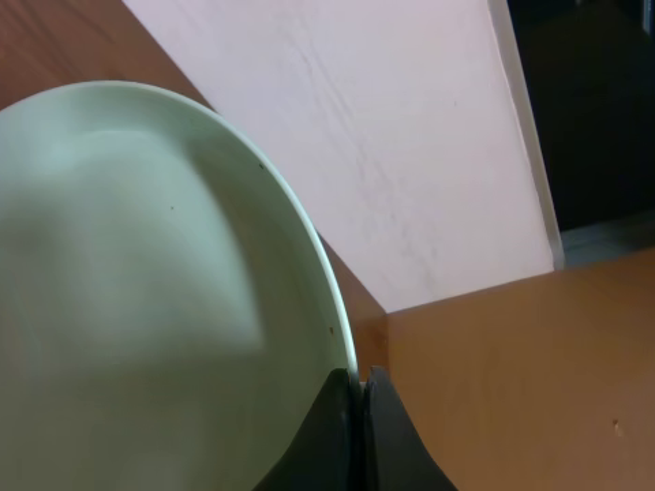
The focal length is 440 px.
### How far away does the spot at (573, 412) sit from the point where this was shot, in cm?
Depth: 65.5 centimeters.

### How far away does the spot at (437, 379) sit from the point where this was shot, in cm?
Depth: 80.4 centimeters.

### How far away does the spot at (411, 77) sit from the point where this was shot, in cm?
Depth: 53.9 centimeters.

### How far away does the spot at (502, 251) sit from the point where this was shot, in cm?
Depth: 80.1 centimeters.

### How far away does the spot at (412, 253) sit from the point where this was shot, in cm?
Depth: 81.2 centimeters.

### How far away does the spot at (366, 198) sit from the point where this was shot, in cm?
Depth: 70.9 centimeters.

